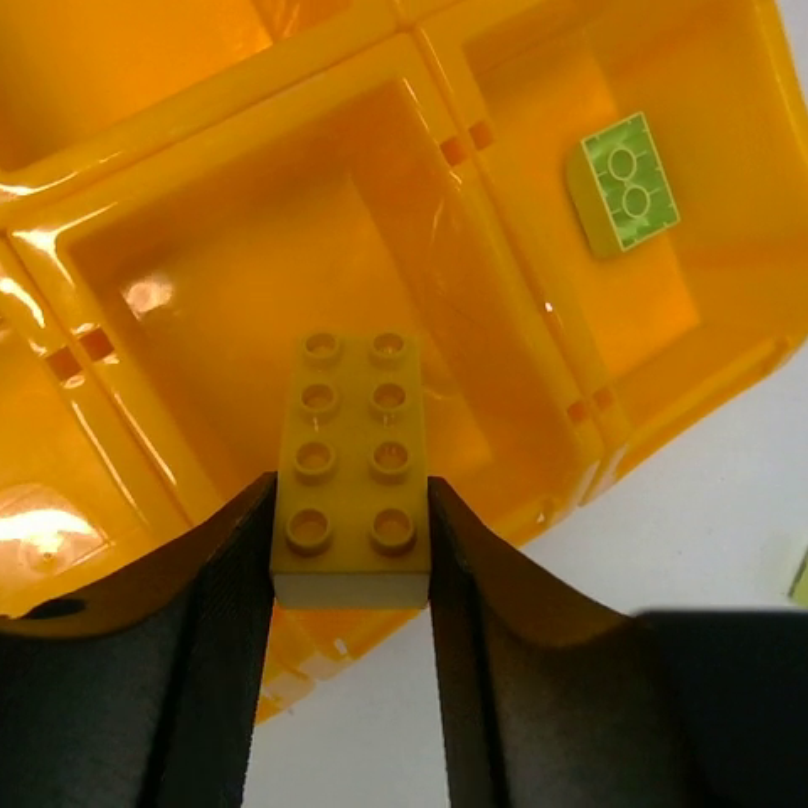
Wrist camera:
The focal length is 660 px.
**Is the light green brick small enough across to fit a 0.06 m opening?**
Yes.

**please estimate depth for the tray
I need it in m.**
0.158 m.

